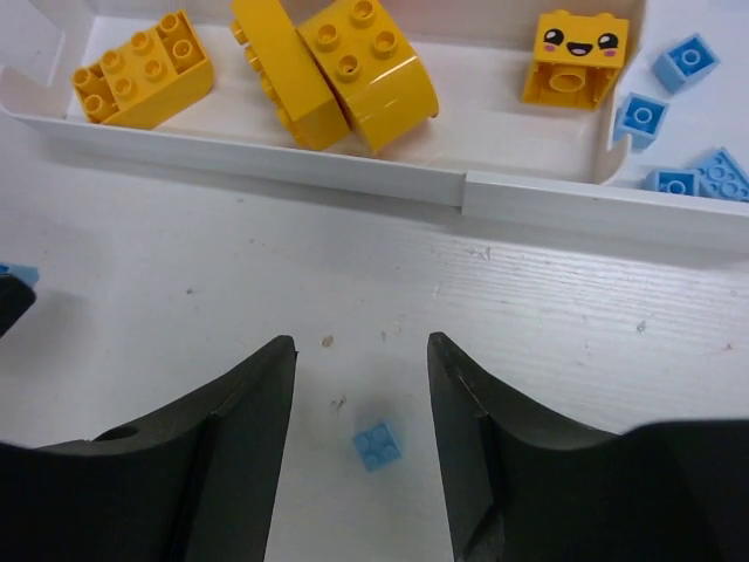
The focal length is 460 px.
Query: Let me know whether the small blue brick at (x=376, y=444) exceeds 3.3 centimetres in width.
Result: No
